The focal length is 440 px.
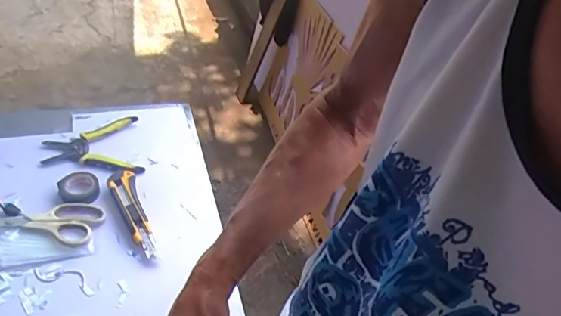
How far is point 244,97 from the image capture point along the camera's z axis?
2176mm

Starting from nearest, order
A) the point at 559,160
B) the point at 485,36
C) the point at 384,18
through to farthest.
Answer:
the point at 559,160
the point at 485,36
the point at 384,18

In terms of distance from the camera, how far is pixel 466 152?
0.213 m

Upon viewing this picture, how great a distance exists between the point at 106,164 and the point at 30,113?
0.215m

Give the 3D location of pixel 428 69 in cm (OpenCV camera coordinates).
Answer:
(8.9, -5.4, 26.4)

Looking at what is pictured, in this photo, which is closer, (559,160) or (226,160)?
(559,160)

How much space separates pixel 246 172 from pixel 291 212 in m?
1.458

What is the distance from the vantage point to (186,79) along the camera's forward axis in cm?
231.9

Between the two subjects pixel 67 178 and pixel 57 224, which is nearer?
pixel 57 224

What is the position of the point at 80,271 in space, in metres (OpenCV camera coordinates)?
(-0.268, 0.151, 0.588)

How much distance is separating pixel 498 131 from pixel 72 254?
1.882 ft

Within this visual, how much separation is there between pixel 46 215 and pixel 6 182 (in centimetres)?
10.6

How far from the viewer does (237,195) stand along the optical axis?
1808 mm

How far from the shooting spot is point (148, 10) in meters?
2.720

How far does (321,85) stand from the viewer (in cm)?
169.2

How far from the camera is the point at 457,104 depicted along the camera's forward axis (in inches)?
8.80

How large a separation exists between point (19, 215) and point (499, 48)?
653 mm

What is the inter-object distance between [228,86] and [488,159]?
2.168 m

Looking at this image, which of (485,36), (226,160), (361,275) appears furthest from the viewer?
(226,160)

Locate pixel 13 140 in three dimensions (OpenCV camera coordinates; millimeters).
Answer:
(-462, -31, 759)

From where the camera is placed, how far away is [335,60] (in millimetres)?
1616

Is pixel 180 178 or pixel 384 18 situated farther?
pixel 180 178

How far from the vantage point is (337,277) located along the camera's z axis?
1.002ft
